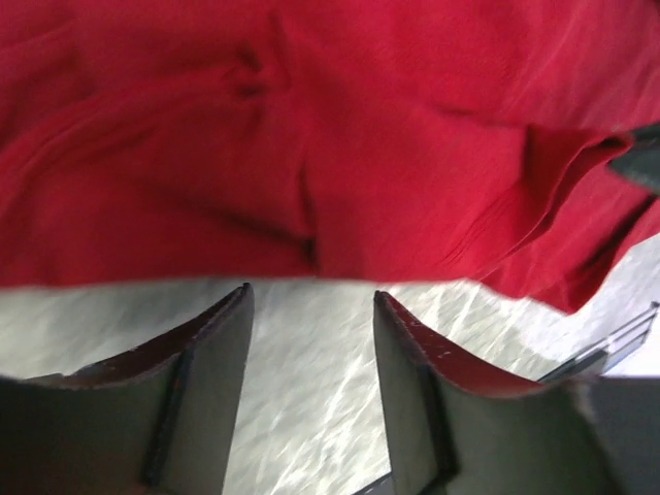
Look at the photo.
Input: What's the depth to the point at (306, 143)? Measure in mm.
Output: 131 millimeters
Input: between the point at (493, 450) and the point at (357, 102) which is further from camera
Output: the point at (357, 102)
Input: From this vantage point, how far off is the point at (551, 178)? Measure in mm.
Output: 200 millimeters
Input: does the point at (570, 259) sit further than 600 millimeters away from the lens
Answer yes or no.
Output: no
Input: Estimate the distance between the camera and the point at (251, 260). Measure in mm.
Output: 142 millimeters
Input: how far away is the point at (35, 292) from the camera in this shot
Measure in mm.
Output: 116 millimeters
Input: Please determine how far apart the point at (551, 178) and the point at (306, 143) are. Measure in mm.
Output: 137 millimeters
Input: Measure the straight-line distance from the point at (357, 102) to the point at (570, 259). Measure in mm.
Output: 270 millimeters
